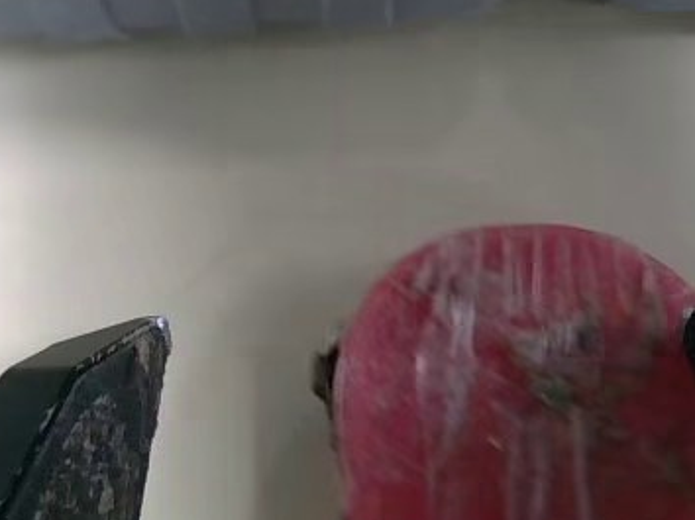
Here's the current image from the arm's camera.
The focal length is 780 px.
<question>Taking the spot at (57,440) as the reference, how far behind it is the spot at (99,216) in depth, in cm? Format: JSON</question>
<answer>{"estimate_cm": 5.3}</answer>
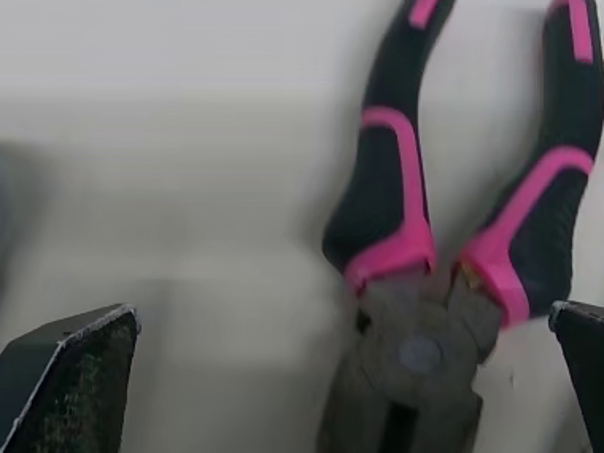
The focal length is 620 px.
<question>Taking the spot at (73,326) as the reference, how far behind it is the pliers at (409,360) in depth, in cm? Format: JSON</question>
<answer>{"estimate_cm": 2.6}</answer>
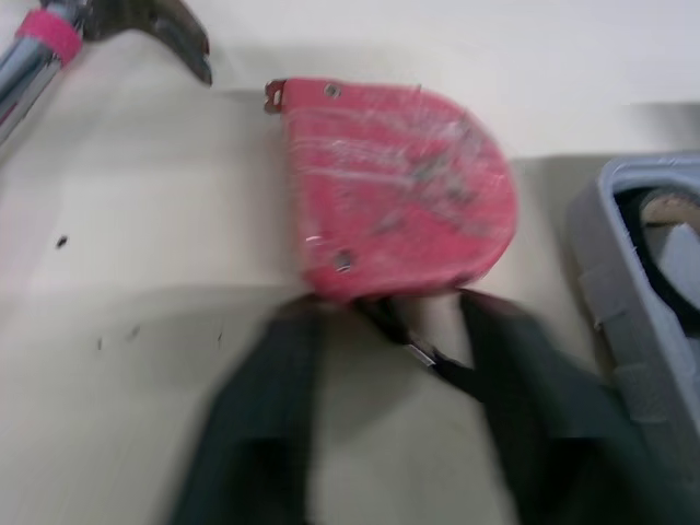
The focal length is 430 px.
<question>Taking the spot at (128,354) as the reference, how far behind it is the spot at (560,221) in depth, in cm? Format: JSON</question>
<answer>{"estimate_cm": 3.0}</answer>
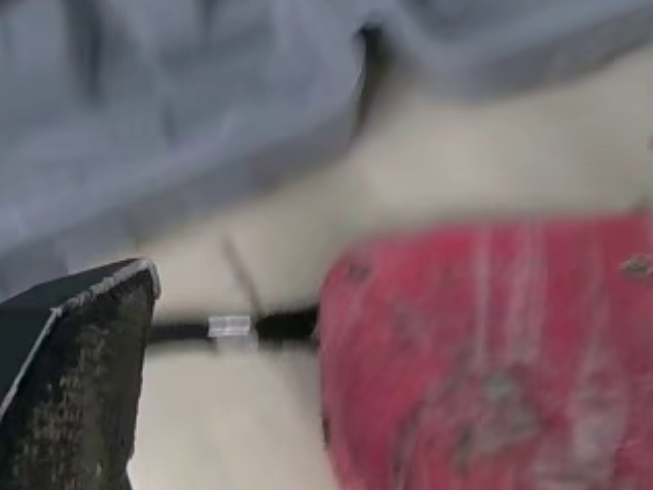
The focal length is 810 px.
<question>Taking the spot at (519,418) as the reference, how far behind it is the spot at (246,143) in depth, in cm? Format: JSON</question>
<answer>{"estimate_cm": 2.2}</answer>
